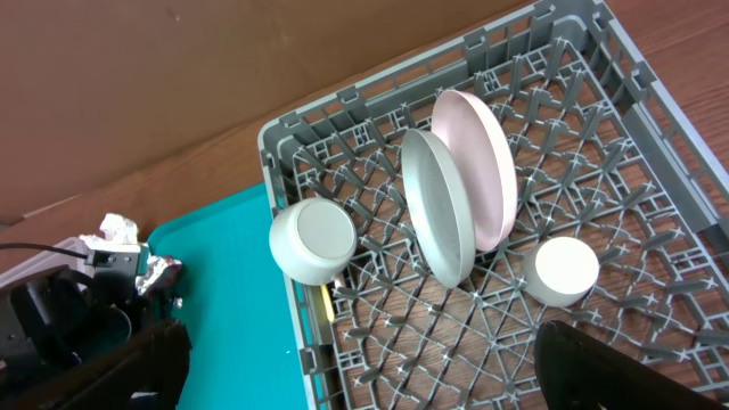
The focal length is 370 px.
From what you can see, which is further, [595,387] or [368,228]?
[368,228]

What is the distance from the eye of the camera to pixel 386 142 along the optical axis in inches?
23.10

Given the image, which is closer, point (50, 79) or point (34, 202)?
point (50, 79)

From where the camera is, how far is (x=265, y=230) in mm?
619

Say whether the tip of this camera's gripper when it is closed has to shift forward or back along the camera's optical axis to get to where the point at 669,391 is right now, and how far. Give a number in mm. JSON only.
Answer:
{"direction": "back", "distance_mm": 36}

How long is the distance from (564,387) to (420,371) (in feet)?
1.409

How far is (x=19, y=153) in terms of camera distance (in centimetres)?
65.6

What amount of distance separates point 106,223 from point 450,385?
59.7cm

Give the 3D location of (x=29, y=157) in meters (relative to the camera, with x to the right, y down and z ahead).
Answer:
(-0.611, -0.083, 0.673)

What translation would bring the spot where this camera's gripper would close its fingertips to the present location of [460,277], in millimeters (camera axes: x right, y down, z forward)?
(98, 39, 270)

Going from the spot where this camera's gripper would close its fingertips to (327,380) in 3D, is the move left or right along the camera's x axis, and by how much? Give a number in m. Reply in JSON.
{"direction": "left", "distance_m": 0.043}

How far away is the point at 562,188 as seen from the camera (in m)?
0.477

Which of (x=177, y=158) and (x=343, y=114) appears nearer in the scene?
(x=343, y=114)

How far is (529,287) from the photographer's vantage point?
41.8cm

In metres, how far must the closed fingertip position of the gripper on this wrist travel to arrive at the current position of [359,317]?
0.445

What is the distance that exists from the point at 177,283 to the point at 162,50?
0.379m

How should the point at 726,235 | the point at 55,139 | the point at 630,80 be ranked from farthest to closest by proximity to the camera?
the point at 55,139
the point at 630,80
the point at 726,235

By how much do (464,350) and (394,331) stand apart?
91mm

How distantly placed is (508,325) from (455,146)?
23.3 cm

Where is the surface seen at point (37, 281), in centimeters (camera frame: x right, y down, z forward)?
(-33.0, 8.0, 37.2)

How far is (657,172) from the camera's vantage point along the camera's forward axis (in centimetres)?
44.4

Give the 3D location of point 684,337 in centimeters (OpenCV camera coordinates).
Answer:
(35.3, 14.8, 40.1)

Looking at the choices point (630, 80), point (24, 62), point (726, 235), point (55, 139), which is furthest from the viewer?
point (55, 139)

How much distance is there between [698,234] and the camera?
1.365ft

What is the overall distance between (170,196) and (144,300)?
0.763ft

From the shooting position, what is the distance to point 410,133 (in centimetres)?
42.1

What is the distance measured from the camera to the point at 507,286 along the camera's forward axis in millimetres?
470
